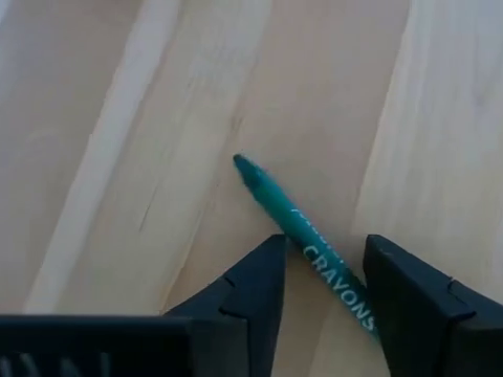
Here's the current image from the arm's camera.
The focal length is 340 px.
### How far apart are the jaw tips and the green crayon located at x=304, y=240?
17 mm

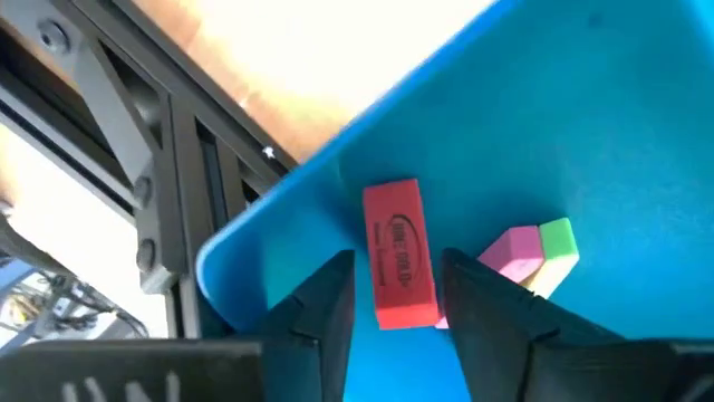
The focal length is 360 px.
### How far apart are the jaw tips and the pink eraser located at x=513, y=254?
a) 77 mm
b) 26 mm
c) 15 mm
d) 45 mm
d

